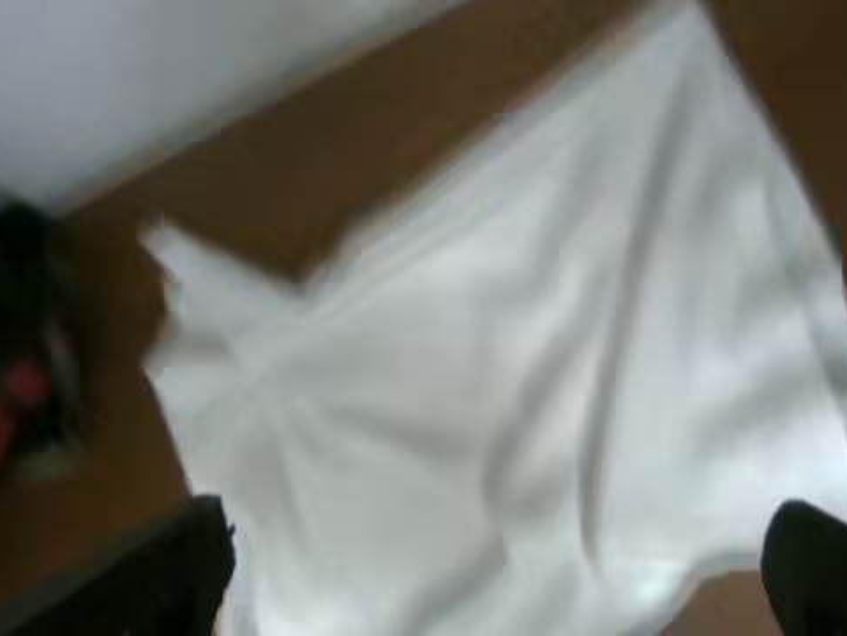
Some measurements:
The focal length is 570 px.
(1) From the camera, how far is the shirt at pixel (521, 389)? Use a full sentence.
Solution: From the look of it, the shirt at pixel (521, 389) is 0.462 m from the camera.
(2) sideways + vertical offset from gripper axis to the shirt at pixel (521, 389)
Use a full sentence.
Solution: It's 0.017 m to the right and 0.174 m down in the gripper's frame.
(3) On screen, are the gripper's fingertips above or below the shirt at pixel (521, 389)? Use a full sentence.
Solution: In the picture, the gripper's fingertips are below the shirt at pixel (521, 389).
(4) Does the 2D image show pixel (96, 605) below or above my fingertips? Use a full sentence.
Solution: Pixel (96, 605) appears below the fingertips in the 2D image.
